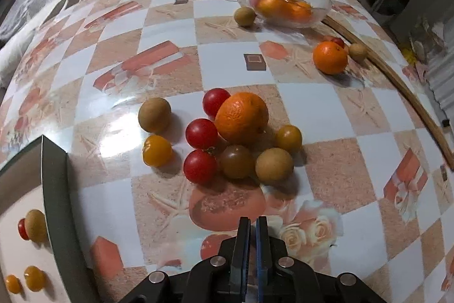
Teleop here, how wide is the dark tomato at (237,161) so I can set the jaws, in centimetres? Number only. 2.4
Measure the straight-line distance from the dark tomato at (237,161) to the wooden stick at (397,81). I need it in centimetres. Number only. 26.2
